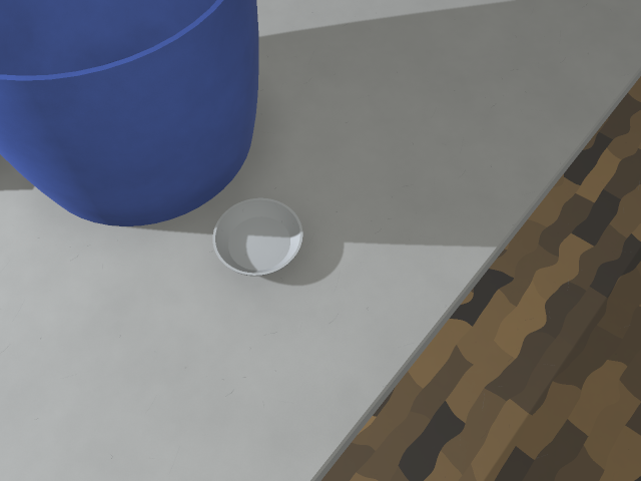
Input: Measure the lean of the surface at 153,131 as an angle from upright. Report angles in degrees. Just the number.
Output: 3
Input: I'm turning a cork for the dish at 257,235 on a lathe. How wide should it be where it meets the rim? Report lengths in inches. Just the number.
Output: 2.7
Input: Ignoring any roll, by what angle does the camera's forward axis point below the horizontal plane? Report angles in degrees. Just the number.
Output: 59
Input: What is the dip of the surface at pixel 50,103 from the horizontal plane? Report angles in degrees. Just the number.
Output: 90
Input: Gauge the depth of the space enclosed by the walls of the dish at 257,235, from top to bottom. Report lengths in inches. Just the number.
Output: 0.5
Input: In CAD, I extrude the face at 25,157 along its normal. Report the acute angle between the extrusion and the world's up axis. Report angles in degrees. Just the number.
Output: 85
